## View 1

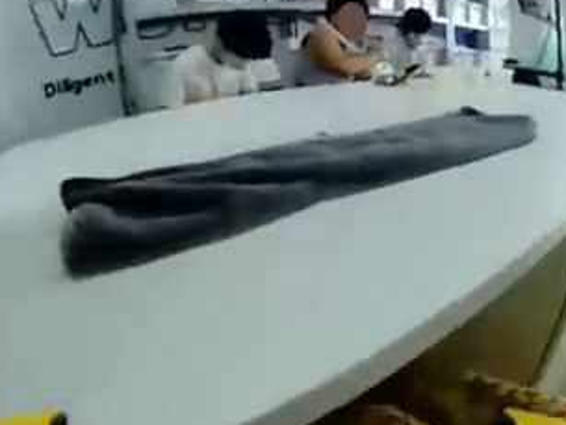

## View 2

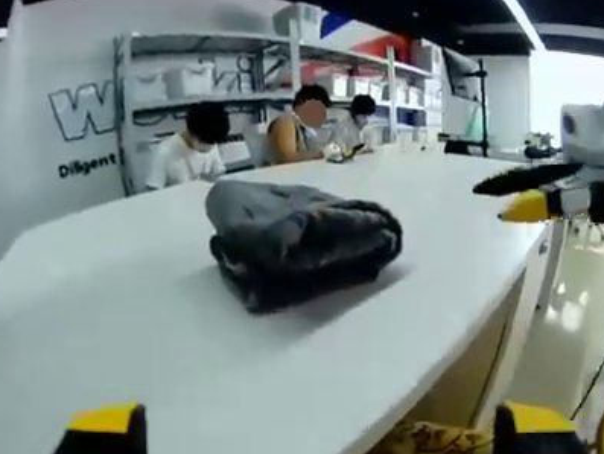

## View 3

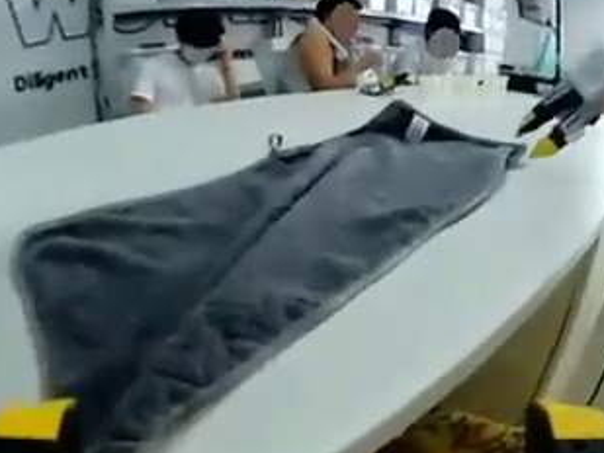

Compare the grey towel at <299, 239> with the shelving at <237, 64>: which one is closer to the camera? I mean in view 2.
The grey towel
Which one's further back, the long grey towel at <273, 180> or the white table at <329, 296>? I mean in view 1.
The long grey towel
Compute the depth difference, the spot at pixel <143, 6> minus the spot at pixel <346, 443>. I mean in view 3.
80.8 inches
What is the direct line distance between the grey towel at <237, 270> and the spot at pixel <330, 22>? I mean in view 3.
102.7 inches
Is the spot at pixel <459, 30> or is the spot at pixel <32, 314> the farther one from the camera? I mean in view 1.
The spot at pixel <459, 30>
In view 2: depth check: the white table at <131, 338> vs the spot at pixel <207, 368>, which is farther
The white table at <131, 338>
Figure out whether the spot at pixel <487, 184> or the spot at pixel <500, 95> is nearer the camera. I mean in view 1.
The spot at pixel <487, 184>
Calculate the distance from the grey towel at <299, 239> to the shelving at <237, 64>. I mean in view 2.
129.4 inches
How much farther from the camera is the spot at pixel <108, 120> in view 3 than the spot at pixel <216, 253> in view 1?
87.9 inches
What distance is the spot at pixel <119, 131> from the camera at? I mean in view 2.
93.5 inches
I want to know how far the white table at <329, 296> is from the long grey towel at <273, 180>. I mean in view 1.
6.2 inches
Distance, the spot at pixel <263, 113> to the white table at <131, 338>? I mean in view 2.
126.9 inches
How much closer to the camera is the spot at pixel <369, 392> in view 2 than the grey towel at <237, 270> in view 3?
5.1 inches
